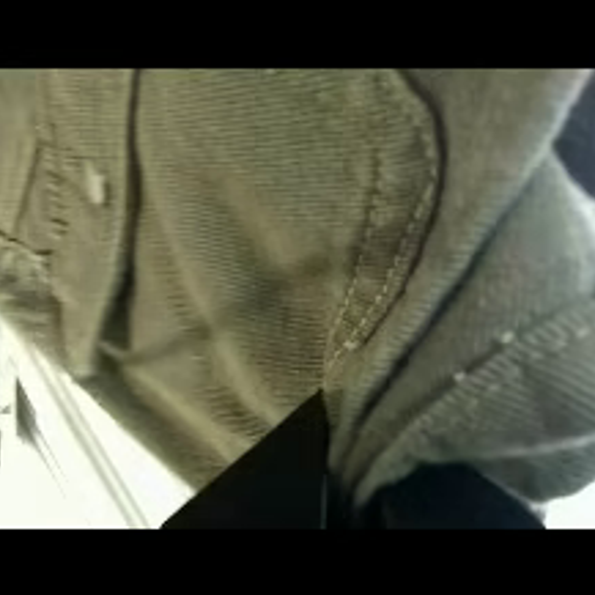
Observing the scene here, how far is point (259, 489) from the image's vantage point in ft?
0.349

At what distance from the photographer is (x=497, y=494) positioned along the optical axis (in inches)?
4.21

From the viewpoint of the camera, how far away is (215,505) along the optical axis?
0.332 feet

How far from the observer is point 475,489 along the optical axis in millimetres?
108

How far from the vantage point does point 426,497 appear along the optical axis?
106 mm

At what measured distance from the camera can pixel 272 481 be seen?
11.0 centimetres

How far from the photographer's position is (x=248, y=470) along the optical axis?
4.44 inches

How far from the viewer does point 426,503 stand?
105 mm

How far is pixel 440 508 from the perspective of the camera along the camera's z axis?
0.103 metres
